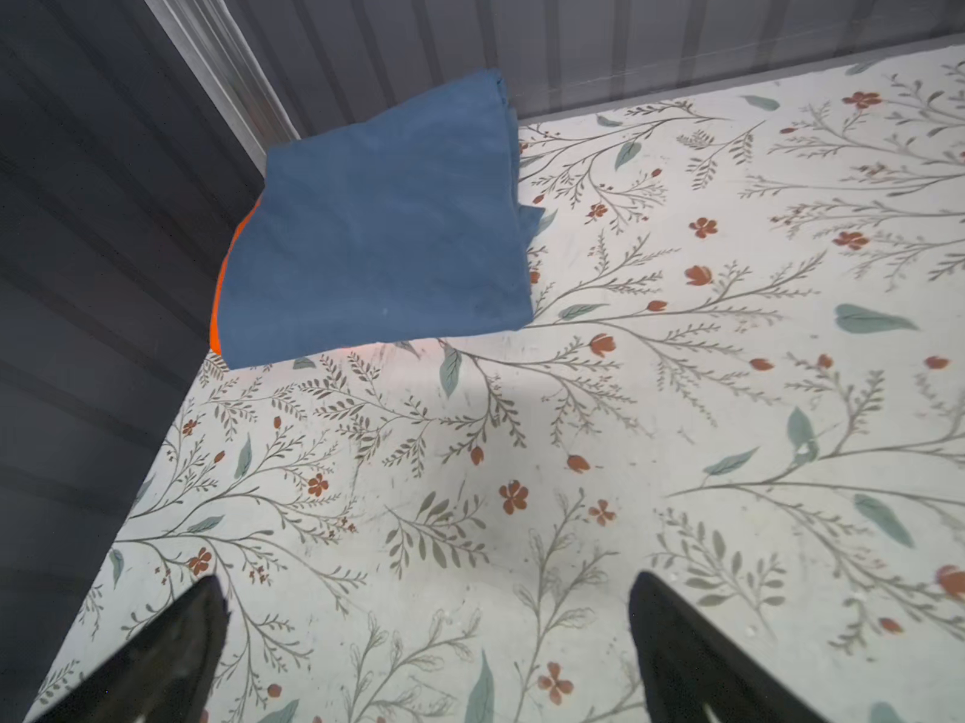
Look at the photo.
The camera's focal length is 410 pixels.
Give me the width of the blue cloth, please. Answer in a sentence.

It's about 22.8 centimetres across.

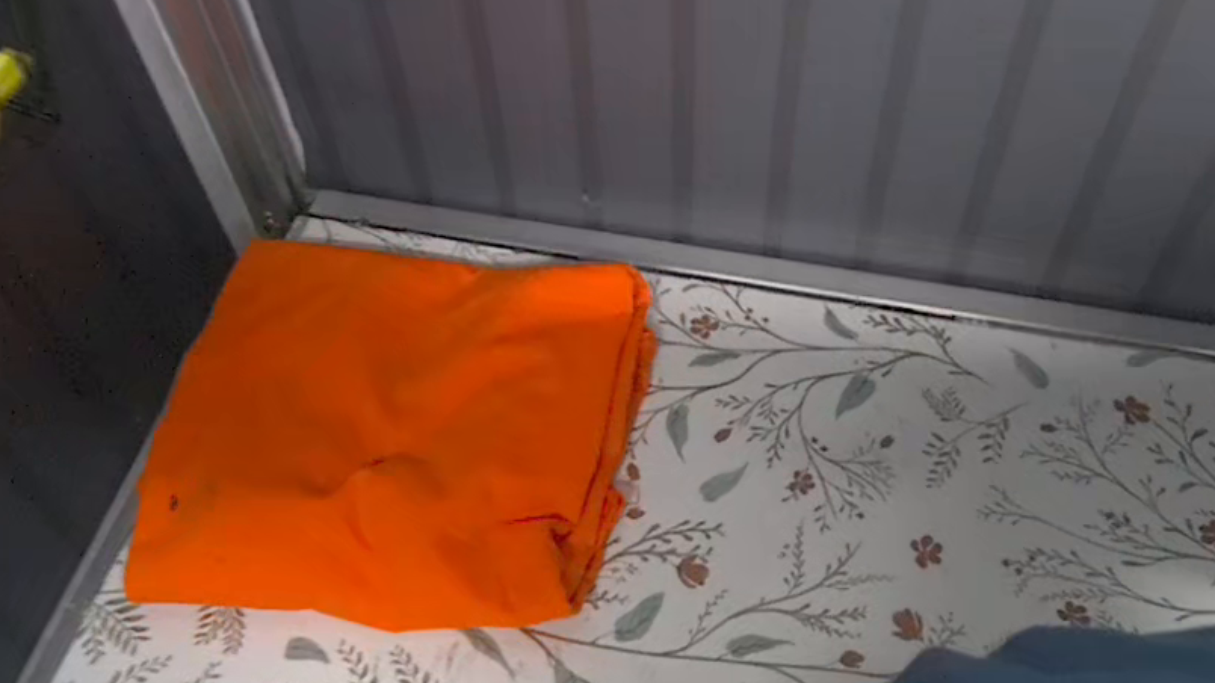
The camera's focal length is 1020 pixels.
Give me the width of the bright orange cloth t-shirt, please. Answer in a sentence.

It's about 22.5 centimetres across.

